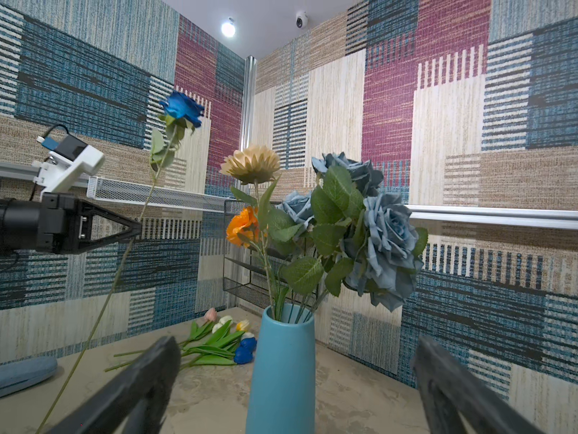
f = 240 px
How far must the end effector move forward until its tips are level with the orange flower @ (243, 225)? 28.6 centimeters
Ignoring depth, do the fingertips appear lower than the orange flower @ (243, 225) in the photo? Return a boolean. True
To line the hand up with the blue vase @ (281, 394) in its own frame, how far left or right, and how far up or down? 1.5 centimeters to the left, 22.6 centimeters down
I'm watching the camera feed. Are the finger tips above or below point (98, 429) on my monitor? Above
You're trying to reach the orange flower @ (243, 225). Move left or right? Left
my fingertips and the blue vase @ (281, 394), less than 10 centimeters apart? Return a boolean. False
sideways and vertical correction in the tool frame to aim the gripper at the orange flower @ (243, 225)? 8.2 centimeters to the left, 10.6 centimeters down
